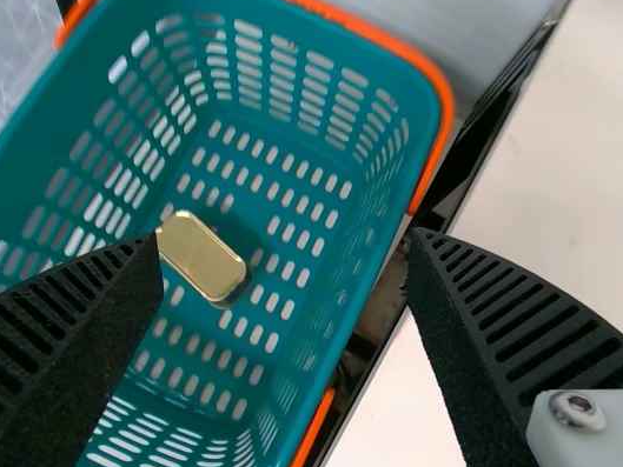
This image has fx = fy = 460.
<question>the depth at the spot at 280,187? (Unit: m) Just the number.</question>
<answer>0.506</answer>
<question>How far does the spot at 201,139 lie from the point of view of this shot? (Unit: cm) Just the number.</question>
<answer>50.8</answer>
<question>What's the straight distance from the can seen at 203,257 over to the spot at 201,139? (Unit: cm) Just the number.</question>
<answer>14.6</answer>
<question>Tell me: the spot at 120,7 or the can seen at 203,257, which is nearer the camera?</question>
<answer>spot at 120,7</answer>
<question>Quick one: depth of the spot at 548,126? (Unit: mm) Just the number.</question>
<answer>291</answer>
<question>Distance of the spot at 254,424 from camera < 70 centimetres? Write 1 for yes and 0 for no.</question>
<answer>1</answer>
